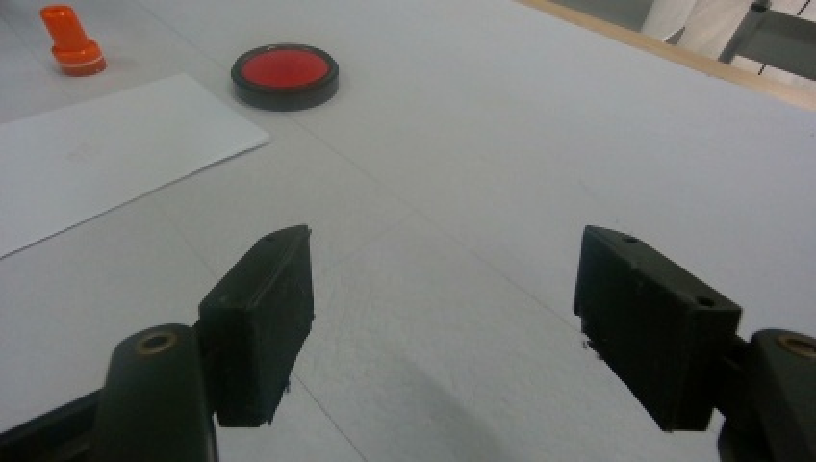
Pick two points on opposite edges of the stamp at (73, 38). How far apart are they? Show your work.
True size: about 2.5 cm
Edge pixels: (50, 48), (87, 33)
Apparent size = sqrt((87 - 50)^2 + (48 - 33)^2) = 40 px
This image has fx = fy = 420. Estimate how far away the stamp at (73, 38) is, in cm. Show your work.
Distance from the camera = focal length * true size / apparent size = 420 * 2.5 / 40 = 26.2 cm
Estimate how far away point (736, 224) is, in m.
0.218
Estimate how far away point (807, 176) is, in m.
0.251
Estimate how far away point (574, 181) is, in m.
0.233
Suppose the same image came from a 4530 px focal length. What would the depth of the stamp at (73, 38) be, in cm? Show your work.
Distance from the camera = focal length * true size / apparent size = 4530 * 2.5 / 40 = 283.1 cm
